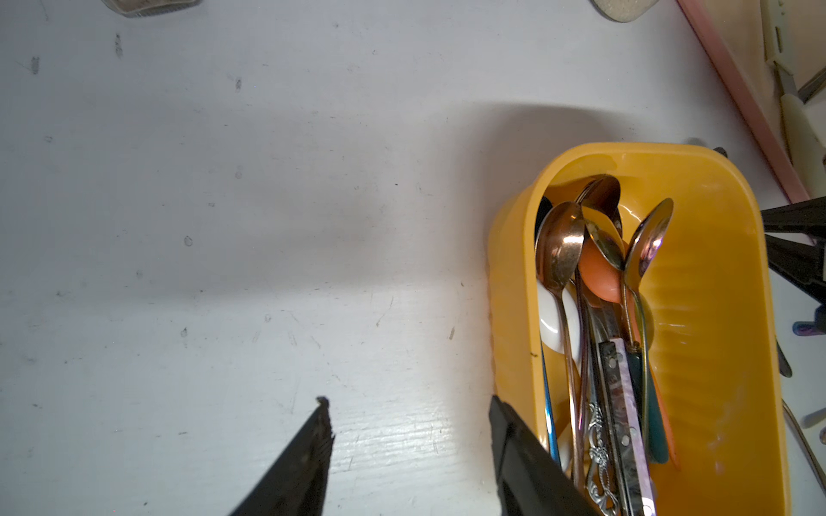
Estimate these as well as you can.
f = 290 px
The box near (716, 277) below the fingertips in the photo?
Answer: no
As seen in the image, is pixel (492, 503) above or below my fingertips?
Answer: below
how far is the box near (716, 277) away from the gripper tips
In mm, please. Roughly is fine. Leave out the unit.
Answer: 230
